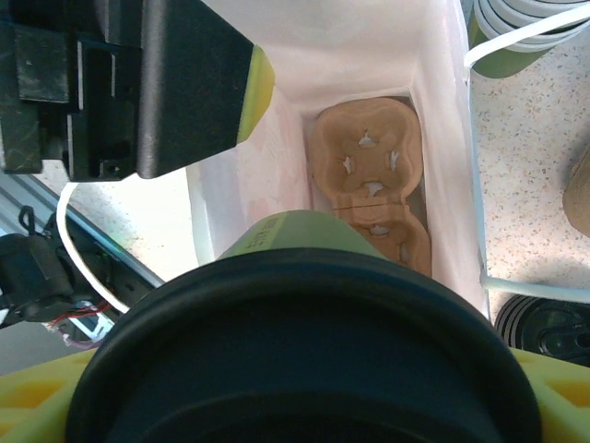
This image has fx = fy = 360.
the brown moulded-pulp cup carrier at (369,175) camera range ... 37.9 cm.
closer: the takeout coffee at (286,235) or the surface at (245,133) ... The takeout coffee at (286,235).
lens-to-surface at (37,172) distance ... 11.0 cm.
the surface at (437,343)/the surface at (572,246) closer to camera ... The surface at (437,343).
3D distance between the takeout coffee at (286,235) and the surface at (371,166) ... 30.3 cm.
